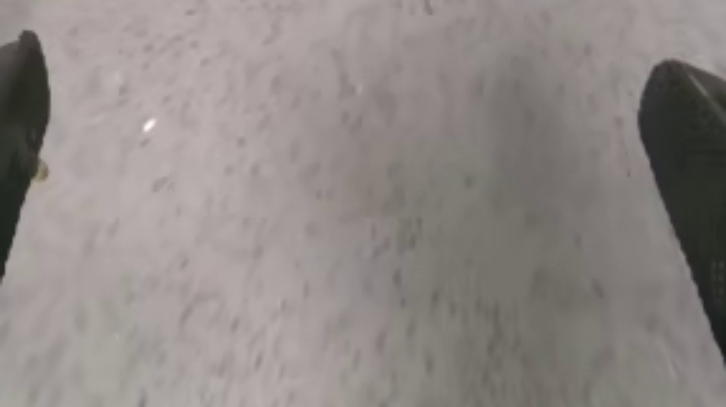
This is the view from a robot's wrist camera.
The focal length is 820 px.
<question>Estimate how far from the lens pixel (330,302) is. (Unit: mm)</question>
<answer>331mm</answer>
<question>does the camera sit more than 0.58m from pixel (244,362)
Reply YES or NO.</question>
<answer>NO</answer>
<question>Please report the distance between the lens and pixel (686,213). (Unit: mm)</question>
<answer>117mm</answer>
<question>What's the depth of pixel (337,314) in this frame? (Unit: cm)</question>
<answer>33.0cm</answer>
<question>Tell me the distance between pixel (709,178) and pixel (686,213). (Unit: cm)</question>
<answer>0.8cm</answer>
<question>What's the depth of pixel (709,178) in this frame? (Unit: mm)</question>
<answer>111mm</answer>
